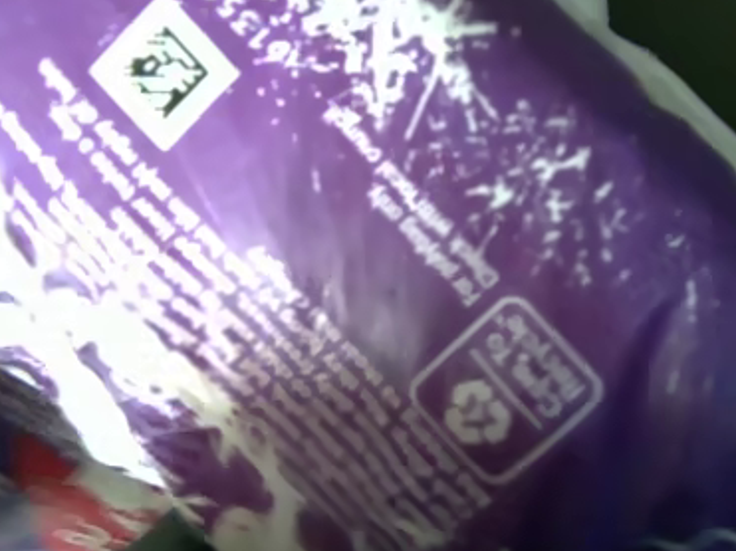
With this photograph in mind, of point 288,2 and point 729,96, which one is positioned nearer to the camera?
point 288,2

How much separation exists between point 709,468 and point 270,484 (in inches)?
1.33

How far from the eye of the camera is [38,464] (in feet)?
0.267

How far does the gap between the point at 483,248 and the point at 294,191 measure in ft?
0.046

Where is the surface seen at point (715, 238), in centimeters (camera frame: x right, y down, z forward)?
(2.4, -0.3, 4.3)

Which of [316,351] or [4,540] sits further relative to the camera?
[4,540]

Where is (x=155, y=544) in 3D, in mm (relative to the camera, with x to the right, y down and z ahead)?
(-21, 27, 67)

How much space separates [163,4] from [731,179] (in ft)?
0.142

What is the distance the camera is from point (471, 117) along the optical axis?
43mm

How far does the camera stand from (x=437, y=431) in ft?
0.163

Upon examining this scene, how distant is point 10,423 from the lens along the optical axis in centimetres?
8.0

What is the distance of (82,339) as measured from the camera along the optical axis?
0.055 meters

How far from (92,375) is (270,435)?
0.016 m

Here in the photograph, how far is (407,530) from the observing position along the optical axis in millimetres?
52

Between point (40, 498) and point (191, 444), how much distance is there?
0.136 ft

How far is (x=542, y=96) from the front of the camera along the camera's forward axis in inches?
1.69

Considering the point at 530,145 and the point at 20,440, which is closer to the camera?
the point at 530,145

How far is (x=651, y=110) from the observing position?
0.148 feet

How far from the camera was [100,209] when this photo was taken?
50 millimetres

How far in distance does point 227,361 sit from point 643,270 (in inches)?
1.25

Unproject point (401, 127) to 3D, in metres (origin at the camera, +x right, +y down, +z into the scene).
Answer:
(0.002, -0.010, 0.044)
